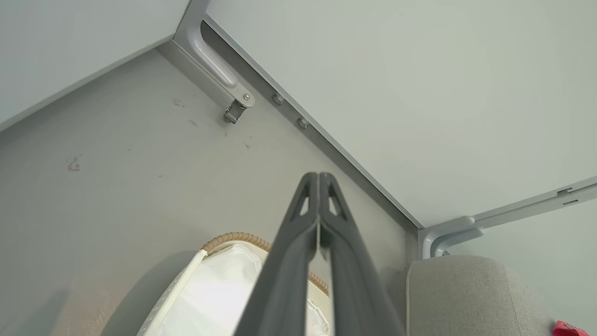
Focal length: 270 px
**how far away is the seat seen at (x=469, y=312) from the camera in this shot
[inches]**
about 19.8 inches

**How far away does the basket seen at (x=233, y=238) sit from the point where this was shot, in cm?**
about 36.8 centimetres

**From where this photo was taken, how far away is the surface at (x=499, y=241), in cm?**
about 84.4 centimetres

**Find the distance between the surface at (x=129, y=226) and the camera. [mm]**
about 430 millimetres

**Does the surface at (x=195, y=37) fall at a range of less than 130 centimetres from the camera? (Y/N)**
Y

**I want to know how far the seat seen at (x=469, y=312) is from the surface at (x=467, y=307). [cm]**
about 1.1 centimetres

